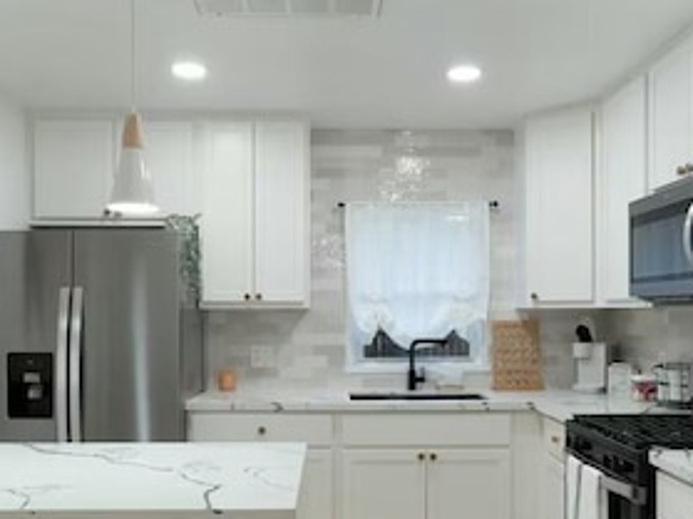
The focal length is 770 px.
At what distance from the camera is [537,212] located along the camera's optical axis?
3983 mm

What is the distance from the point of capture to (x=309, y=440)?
3.69 meters

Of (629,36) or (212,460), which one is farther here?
(629,36)

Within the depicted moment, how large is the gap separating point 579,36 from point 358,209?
1.69m

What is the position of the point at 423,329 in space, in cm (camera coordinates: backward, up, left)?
(-432, -40, -43)

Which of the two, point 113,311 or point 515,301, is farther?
point 515,301

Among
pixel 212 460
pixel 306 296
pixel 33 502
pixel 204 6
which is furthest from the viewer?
pixel 306 296

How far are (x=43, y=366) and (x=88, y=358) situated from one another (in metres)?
0.21

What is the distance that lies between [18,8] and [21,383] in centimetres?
160

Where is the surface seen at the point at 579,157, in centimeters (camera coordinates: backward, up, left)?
(-390, 50, -117)

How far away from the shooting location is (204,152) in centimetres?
405

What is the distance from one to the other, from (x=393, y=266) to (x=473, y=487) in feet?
4.29

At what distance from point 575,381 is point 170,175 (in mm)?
2463

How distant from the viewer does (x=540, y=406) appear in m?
3.61

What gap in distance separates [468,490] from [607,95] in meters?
2.02

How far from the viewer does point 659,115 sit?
3163 mm

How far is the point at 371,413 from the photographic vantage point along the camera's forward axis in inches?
146

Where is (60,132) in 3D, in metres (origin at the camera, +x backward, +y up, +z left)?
(-4.02, 0.64, 1.46)

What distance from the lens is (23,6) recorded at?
2.71 meters

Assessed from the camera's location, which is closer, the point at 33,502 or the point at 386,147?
the point at 33,502

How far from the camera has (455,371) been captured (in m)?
4.31

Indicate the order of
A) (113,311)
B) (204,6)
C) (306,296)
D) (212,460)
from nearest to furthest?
(212,460) < (204,6) < (113,311) < (306,296)

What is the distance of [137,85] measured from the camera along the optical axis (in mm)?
3603
